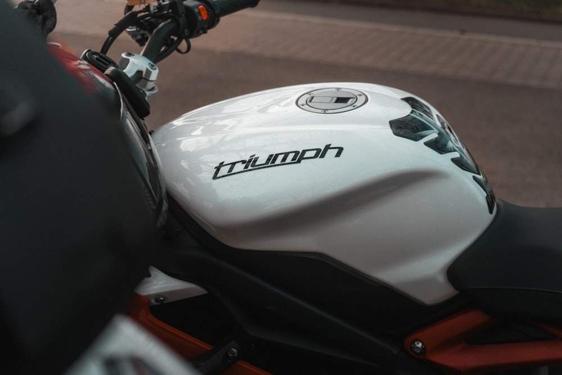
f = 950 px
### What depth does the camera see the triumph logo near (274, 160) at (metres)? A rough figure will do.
1.37 metres, roughly.

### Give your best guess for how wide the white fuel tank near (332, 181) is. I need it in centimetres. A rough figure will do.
Maybe 29 centimetres.

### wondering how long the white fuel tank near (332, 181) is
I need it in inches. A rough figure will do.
Roughly 20 inches at its longest.

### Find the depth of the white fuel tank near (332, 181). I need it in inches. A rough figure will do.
It's about 53 inches away.

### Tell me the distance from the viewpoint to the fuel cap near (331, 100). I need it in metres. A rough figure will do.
Roughly 1.49 metres.

